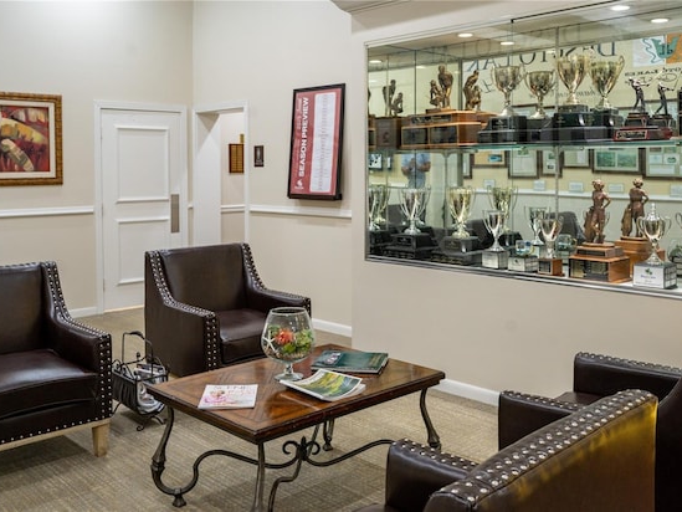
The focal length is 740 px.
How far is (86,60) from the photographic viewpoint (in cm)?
671

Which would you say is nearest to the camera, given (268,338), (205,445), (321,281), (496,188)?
(268,338)

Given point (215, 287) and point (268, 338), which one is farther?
point (215, 287)

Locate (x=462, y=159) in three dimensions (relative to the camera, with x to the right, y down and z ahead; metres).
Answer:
(0.75, -0.59, 4.54)

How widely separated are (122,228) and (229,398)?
466 centimetres

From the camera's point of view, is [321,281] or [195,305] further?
[321,281]

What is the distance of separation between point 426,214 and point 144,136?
3611 millimetres

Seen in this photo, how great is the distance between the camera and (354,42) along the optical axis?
4.86 meters

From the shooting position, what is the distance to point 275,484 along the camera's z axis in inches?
111

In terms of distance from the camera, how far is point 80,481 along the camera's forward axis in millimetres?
3269

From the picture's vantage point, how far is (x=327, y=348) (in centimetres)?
360

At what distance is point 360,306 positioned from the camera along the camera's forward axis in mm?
4962

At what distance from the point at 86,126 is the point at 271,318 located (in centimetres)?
459

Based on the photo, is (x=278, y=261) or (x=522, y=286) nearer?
(x=522, y=286)

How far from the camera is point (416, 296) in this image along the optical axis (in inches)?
183

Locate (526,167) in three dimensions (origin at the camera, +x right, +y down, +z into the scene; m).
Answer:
(1.07, -0.51, 4.30)

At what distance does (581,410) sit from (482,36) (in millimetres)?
3077

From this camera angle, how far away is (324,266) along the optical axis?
6.33m

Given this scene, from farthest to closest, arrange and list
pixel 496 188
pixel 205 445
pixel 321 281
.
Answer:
pixel 321 281 → pixel 496 188 → pixel 205 445

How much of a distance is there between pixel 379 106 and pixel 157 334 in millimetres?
2047

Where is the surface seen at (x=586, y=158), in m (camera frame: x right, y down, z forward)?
(1.35, -0.53, 4.07)

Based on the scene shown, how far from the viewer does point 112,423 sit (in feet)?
13.2

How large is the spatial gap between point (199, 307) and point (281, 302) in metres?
0.52
